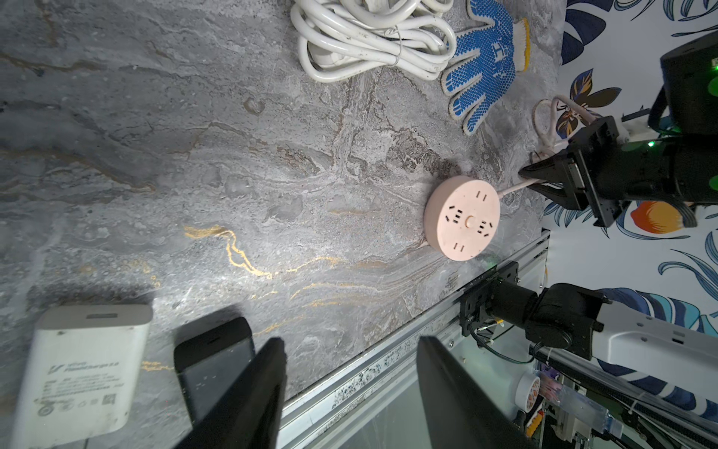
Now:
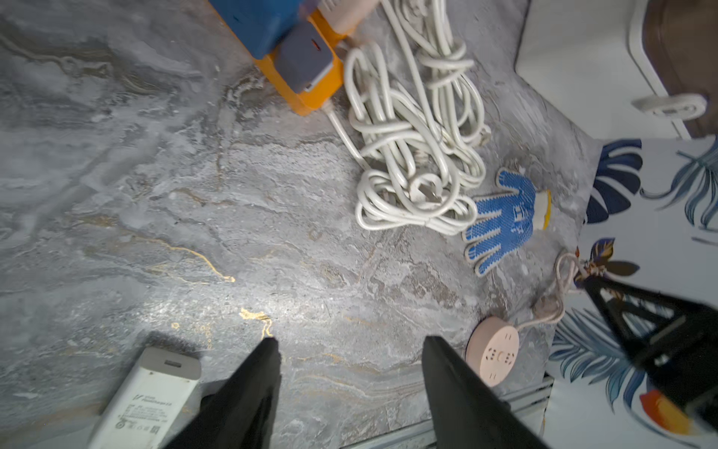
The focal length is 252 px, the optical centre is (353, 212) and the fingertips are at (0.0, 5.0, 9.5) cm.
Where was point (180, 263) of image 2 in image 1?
[48, 178]
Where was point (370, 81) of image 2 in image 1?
out of view
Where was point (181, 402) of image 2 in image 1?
[135, 356]
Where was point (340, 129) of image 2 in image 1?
out of view
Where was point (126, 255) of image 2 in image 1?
out of view
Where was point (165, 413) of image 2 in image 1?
[114, 376]
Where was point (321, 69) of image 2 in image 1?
out of view
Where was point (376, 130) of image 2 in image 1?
out of view
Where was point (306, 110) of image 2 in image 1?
out of view
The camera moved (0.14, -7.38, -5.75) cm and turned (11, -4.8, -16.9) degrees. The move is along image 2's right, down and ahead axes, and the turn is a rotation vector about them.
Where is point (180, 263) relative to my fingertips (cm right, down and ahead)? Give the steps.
In image 1: (48, 178)
Lens distortion: small
Corrected for the turn = (48, 178) rotated by (-11, 4.8, 16.9) degrees = (118, 153)
Disparity in y = 153 − 263 = -110 px
Pixels from centre = 153 − 212 = -59 px
Depth = (focal length × move down − pixels from centre × move ahead) ÷ disparity = (252 × (-7.38) − (-59) × (-5.75)) ÷ (-110) = (-1859.76 − 339.25) ÷ (-110) = -2199.01 ÷ (-110) = 20.0 cm
Right of the camera ≈ -13.7 cm
Down from the camera ≈ 3.9 cm
From the fingertips = (right, down, depth) − fingertips = (-13.7, 3.9, 20.0) − (0.0, 5.0, 9.5) = (-13.7, -1.1, 10.5) cm
Would the fingertips close on that exact spot? no
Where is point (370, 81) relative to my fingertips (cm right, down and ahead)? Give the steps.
In image 1: out of view, so can't triangulate
Estimated depth ≈ 22.1 cm
Right of the camera ≈ 1.5 cm
Down from the camera ≈ -10.8 cm
From the fingertips = (right, down, depth) − fingertips = (1.5, -10.8, 22.1) − (0.0, 5.0, 9.5) = (1.5, -15.8, 12.6) cm
Would the fingertips close on that exact spot? no
